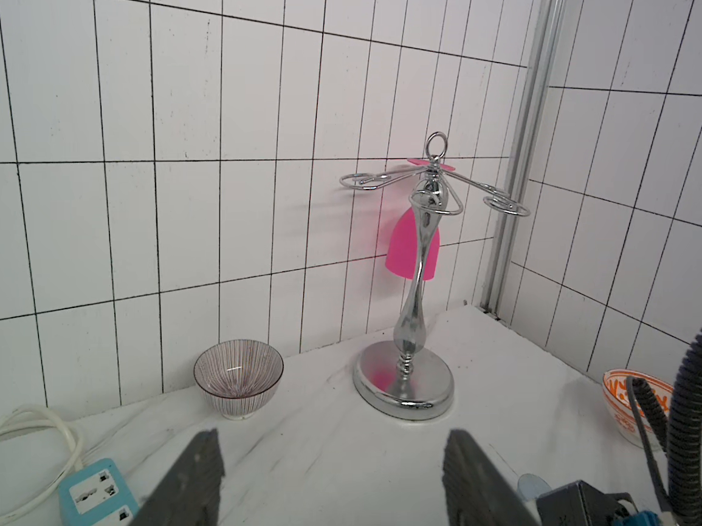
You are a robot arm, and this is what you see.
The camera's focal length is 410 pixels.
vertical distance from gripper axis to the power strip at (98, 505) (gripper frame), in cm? 28.8 down
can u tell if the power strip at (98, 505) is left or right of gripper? left
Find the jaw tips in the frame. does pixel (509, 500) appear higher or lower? lower
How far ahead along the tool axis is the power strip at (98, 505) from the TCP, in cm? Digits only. 15.3
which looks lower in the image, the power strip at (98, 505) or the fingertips the power strip at (98, 505)
